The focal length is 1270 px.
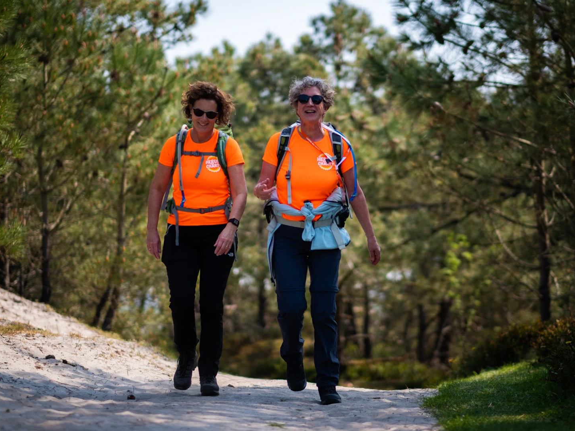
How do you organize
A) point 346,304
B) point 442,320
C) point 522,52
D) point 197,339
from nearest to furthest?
1. point 197,339
2. point 522,52
3. point 442,320
4. point 346,304

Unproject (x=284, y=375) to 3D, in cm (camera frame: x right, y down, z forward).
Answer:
(-9, 409, 3238)

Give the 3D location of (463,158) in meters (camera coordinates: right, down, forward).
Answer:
(2.93, -0.95, 21.07)

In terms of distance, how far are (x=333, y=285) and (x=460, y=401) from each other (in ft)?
4.36

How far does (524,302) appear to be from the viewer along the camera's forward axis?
31243 mm

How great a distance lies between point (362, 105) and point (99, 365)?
21.3 m

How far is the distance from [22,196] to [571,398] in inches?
424

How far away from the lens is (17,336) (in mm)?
11861

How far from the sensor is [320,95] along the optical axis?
31.2ft

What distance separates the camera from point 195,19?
21010 mm

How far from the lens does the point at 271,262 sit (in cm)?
953

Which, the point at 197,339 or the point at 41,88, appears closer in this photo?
the point at 197,339

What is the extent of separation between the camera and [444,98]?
17.7 metres

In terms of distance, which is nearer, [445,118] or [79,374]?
[79,374]

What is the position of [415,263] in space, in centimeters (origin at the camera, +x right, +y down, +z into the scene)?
(345, 129, 3423)

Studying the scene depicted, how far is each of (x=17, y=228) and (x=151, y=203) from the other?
12.5 feet

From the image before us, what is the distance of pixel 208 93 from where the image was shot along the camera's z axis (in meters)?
9.61

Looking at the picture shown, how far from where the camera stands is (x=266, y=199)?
9415mm

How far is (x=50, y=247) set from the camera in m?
20.2

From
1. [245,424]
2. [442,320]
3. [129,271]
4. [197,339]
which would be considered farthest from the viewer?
[442,320]

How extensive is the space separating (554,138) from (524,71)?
5.59 feet

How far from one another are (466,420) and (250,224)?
1396 inches

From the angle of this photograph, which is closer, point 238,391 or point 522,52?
point 238,391
